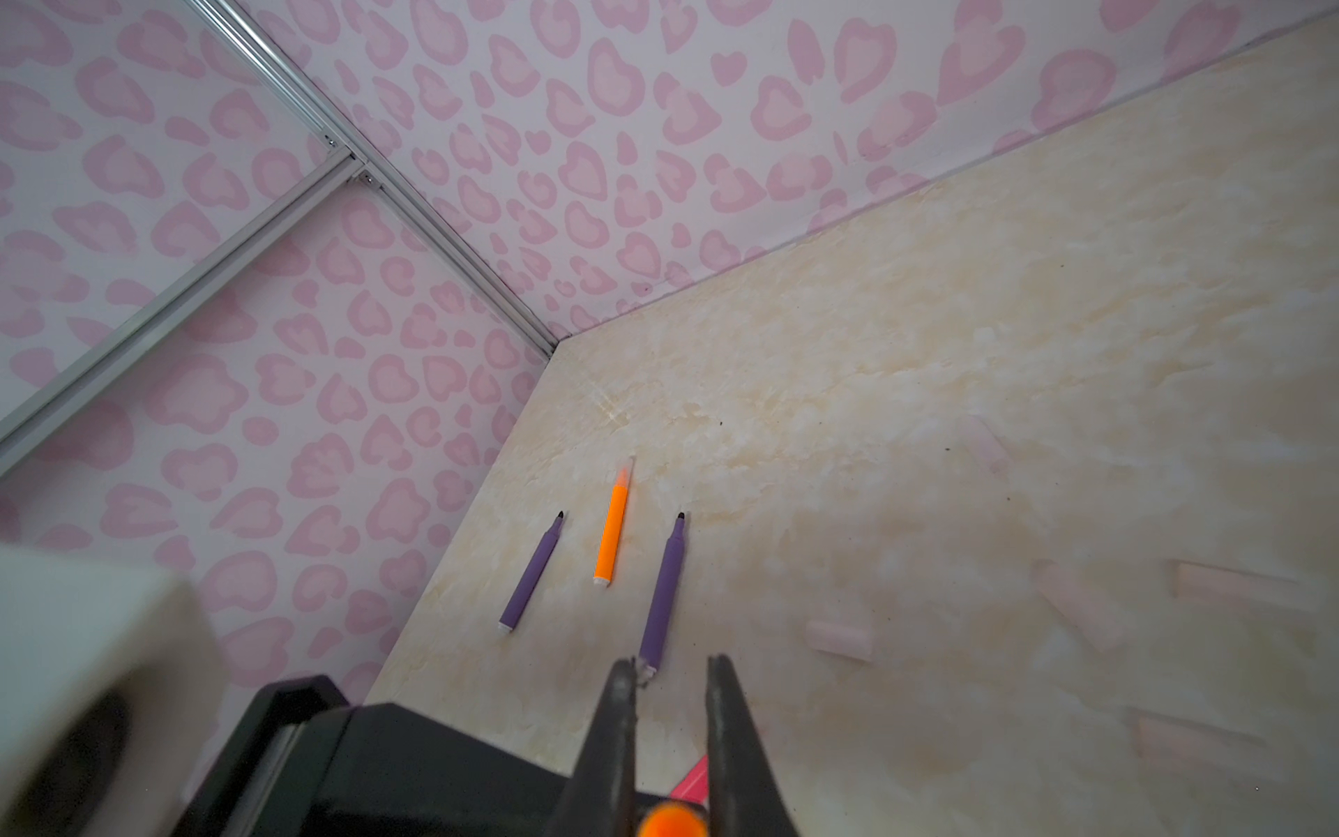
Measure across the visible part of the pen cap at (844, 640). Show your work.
Actual size ≈ 3.9 cm
Edge pixels: (806, 631), (872, 648)
Apparent size = sqrt((872 - 806)^2 + (648 - 631)^2) = 68 px
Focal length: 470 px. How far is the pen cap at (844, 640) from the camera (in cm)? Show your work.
Distance from the camera = focal length * actual size / apparent size = 470 * 3.9 / 68 = 27.0 cm
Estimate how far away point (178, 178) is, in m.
0.56
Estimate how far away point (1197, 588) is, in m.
0.20
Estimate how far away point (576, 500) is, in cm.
53.1
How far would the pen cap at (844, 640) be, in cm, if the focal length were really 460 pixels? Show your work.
Distance from the camera = focal length * actual size / apparent size = 460 * 3.9 / 68 = 26.4 cm
